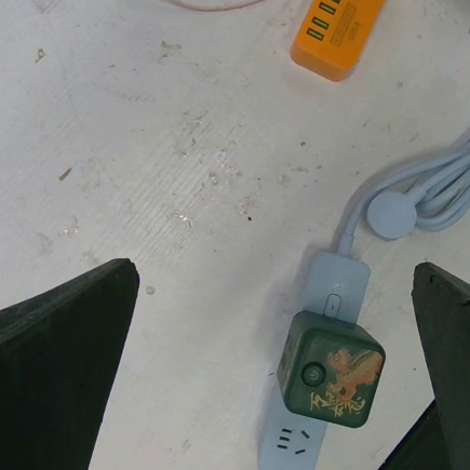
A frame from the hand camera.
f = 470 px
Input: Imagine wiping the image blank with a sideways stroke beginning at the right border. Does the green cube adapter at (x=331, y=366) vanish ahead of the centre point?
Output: yes
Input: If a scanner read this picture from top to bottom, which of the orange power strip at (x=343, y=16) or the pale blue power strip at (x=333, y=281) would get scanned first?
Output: the orange power strip
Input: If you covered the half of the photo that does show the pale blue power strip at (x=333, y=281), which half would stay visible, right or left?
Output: left
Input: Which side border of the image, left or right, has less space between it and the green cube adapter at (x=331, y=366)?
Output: right
